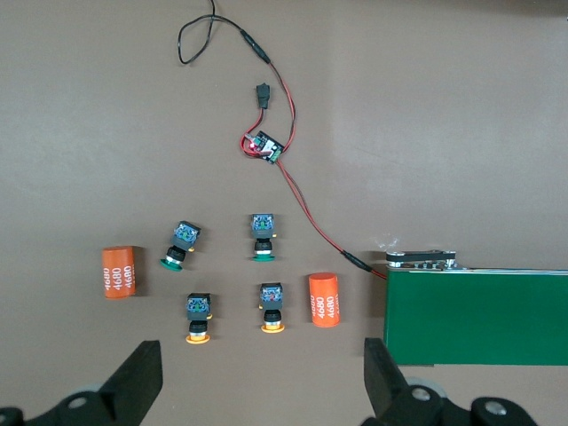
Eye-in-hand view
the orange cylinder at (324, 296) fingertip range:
16 in
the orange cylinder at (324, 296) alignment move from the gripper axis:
right by 3 in; down by 4 in
